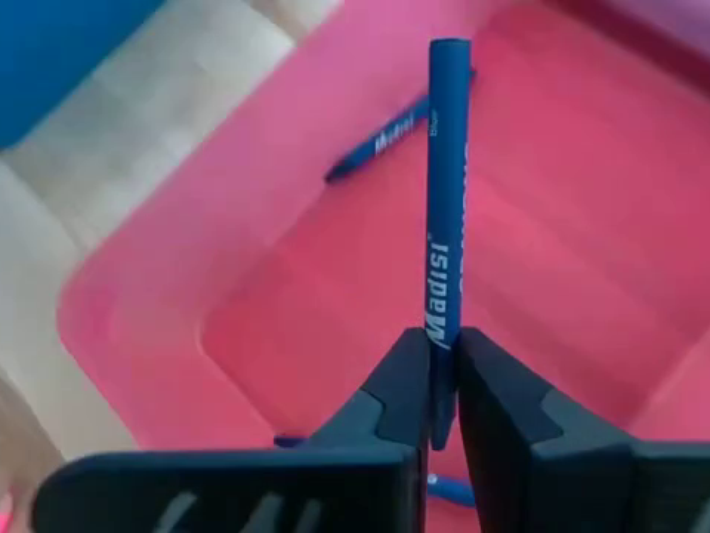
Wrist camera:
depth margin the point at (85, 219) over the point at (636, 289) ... 9 centimeters.
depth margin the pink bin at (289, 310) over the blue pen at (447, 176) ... 15 centimeters.
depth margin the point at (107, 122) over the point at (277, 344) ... 7 centimeters.
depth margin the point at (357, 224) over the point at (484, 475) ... 16 centimeters.
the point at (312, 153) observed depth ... 22 centimeters.
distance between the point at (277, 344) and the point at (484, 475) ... 16 centimeters.
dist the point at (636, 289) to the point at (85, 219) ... 29 centimeters.
